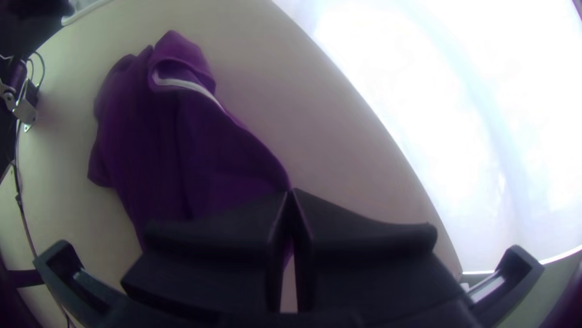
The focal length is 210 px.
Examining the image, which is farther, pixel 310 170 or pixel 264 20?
pixel 264 20

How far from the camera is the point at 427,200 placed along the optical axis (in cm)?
37.9

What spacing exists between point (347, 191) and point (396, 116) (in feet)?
1.35

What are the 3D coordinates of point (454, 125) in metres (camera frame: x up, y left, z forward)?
(0.039, -0.462, 0.455)

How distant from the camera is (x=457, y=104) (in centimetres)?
42.8

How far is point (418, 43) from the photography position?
0.45 metres

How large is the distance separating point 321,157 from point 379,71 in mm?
419

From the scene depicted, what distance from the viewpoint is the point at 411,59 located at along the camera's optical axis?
19.22 inches

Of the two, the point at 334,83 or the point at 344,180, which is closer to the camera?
the point at 344,180

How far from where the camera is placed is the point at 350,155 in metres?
0.35

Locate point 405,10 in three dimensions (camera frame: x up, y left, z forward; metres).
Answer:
(0.351, -0.310, 0.422)

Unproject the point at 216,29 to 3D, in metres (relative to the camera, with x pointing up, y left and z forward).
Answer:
(0.229, 0.157, 0.373)

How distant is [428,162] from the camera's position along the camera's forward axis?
57.1 centimetres

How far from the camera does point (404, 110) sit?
57.9 cm

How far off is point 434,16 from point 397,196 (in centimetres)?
45.3

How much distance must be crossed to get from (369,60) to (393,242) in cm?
66.5

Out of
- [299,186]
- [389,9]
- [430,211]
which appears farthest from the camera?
[389,9]

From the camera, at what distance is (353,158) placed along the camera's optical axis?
0.35 metres

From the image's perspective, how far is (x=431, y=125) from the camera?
0.52 metres

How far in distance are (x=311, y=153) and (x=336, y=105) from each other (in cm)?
11.7

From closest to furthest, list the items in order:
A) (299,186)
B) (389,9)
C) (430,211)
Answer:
(299,186)
(430,211)
(389,9)

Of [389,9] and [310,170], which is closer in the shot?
[310,170]

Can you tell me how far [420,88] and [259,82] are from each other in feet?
1.50
